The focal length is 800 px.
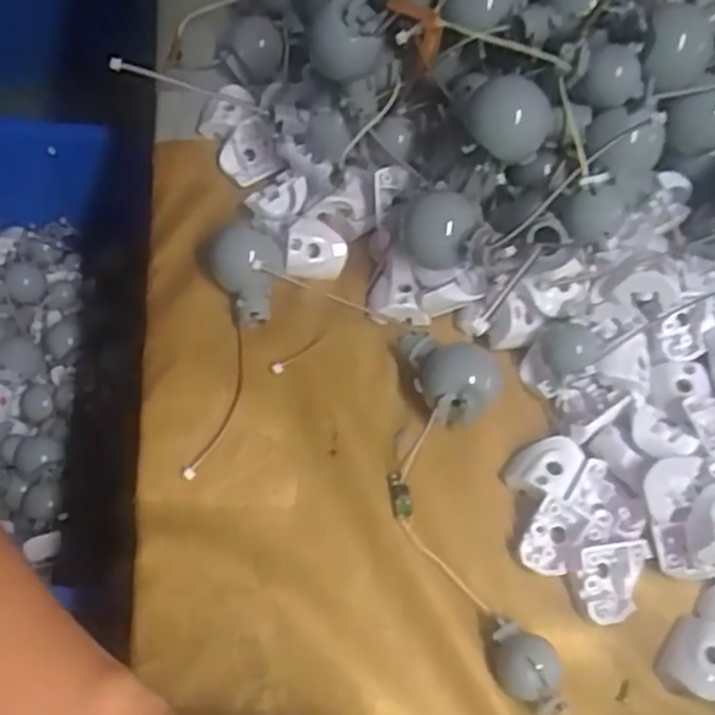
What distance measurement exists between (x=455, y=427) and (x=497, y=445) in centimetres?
2.1

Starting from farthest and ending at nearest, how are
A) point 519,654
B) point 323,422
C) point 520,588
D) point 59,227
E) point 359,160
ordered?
1. point 59,227
2. point 359,160
3. point 323,422
4. point 520,588
5. point 519,654

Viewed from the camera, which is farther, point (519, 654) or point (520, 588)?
point (520, 588)

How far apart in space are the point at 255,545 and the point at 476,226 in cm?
17.2

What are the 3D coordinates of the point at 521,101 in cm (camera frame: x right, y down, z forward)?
(7.1, -11.2, 35.1)

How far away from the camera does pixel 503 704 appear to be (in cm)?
31.4

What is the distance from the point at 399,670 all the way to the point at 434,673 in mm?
14

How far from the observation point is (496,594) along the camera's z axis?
0.341m

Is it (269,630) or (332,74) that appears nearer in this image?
(269,630)

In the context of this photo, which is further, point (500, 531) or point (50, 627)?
point (500, 531)

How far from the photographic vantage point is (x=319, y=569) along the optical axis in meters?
0.340

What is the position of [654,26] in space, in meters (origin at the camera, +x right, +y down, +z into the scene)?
(0.129, -0.144, 0.351)

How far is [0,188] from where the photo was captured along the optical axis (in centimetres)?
76.7

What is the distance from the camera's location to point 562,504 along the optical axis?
34.9 cm

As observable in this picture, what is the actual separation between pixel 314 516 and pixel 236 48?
0.320m

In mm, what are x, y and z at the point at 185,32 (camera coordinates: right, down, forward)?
(-117, -222, 546)

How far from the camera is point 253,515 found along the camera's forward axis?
0.354m

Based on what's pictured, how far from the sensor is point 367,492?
0.358 metres

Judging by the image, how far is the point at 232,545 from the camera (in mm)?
347

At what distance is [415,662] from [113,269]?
1.717ft

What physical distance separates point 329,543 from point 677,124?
0.825 ft

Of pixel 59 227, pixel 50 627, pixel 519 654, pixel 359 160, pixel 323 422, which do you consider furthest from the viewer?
pixel 59 227

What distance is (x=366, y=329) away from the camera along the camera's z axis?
1.340ft
